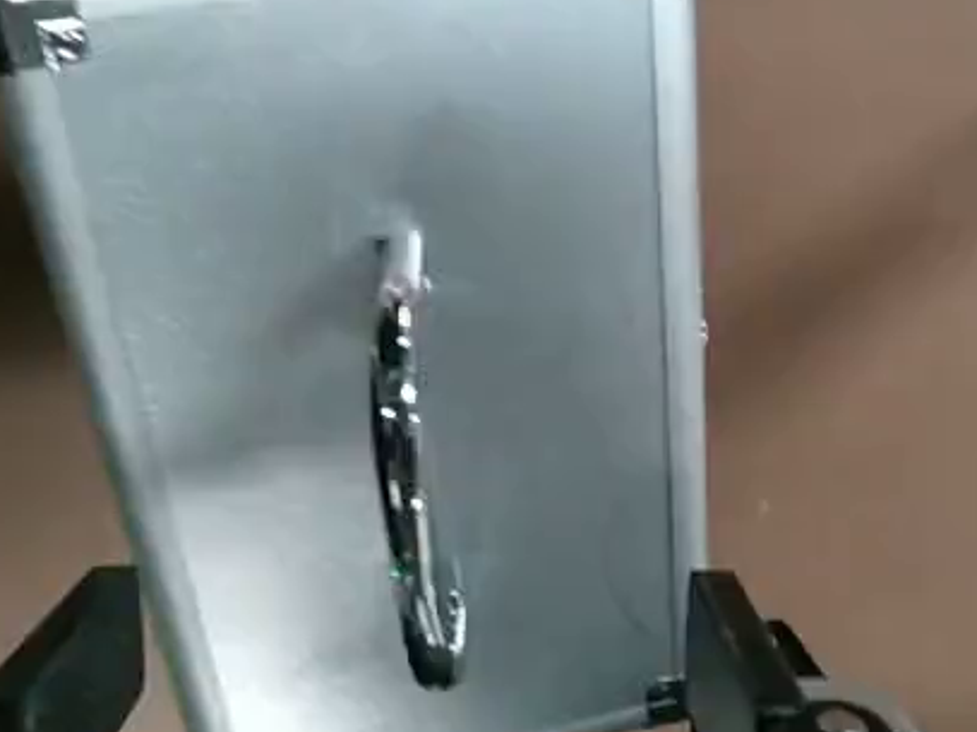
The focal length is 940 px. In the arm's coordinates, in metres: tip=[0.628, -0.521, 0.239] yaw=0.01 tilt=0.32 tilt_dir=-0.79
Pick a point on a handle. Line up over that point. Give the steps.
Handle: pixel (430, 603)
Going straight down, the gripper lands at: (378, 415)
Gap right in the picture ≈ 0.010 m
Gap up in the picture ≈ -0.048 m
Picture right, in the arm's axes = (cos(yaw), sin(yaw)) = (cos(0.01), sin(0.01)) = (1.000, 0.010)
Picture up, in the arm's axes = (-sin(yaw), cos(yaw)) = (-0.010, 1.000)
Move = gap right × picture right + gap up × picture up = 0.010 × (1.000, 0.010) + (-0.048) × (-0.010, 1.000) = (0.010, -0.048) m
Goal = tip + move = (0.628, -0.521) + (0.010, -0.048) = (0.638, -0.569) m
Distance to move = √(0.010² + (-0.048)²) = 0.049 m
Lined up to begin with (within 0.02 m)? 0.049 ≥ 0.02, so no
